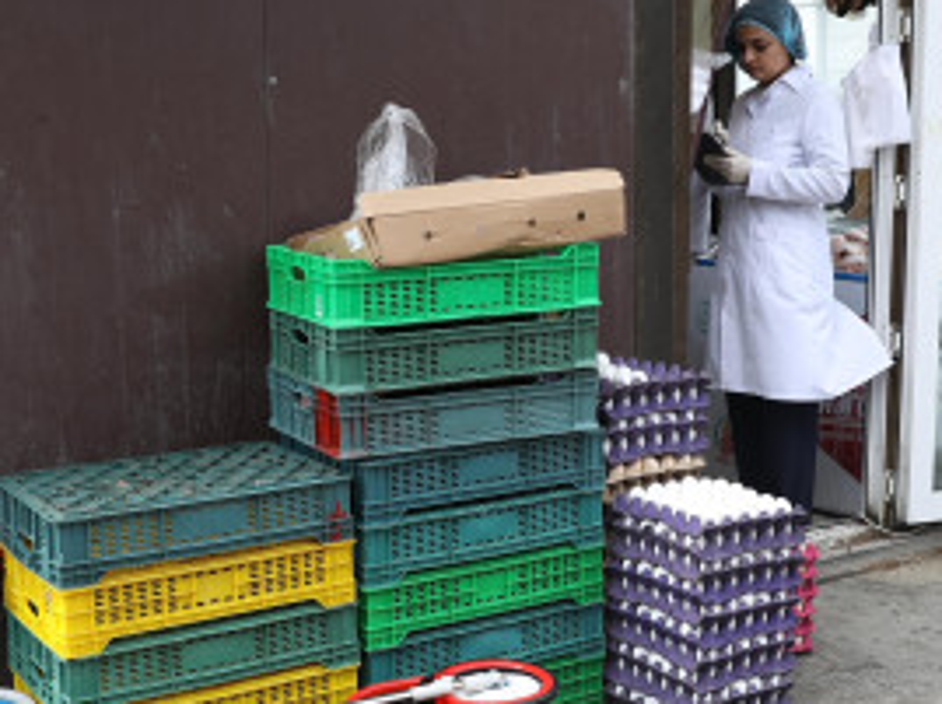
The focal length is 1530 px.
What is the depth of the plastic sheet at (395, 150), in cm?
432.0
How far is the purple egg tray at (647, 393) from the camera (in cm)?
462.9
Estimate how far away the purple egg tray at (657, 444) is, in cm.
458.2
